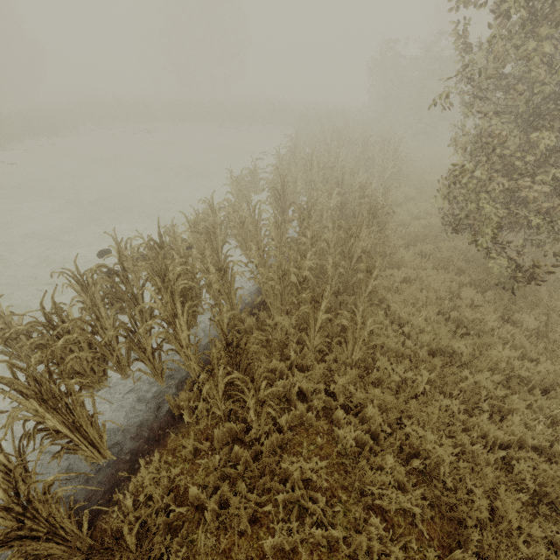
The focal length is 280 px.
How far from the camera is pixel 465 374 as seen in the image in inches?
170

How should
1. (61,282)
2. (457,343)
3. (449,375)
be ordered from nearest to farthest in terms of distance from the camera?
(449,375) < (457,343) < (61,282)

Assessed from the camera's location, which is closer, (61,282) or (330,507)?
(330,507)

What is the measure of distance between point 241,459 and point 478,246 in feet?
18.8

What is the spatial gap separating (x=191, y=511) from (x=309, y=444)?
169cm

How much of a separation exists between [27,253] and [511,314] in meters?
13.6

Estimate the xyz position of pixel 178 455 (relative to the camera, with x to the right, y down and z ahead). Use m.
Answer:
(-1.41, 2.45, 3.92)

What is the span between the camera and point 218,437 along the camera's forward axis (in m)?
3.89

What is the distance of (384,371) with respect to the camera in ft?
15.2

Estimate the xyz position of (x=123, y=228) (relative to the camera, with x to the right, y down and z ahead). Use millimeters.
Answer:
(-5879, -1927, 10539)

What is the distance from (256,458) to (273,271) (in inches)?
123

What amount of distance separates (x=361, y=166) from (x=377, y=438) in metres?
12.0

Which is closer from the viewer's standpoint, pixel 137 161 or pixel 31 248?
pixel 31 248

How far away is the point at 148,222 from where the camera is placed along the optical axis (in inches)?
431

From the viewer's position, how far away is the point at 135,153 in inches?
745

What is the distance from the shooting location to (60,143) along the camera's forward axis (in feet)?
68.3

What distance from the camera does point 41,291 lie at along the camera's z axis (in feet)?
24.7

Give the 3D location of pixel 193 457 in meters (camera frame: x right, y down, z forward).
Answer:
(-1.20, 2.47, 3.90)

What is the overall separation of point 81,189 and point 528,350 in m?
17.5

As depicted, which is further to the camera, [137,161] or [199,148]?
[199,148]

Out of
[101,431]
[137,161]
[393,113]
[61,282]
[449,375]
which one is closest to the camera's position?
[101,431]

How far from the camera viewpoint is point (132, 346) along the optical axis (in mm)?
4078

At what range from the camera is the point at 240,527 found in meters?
3.10
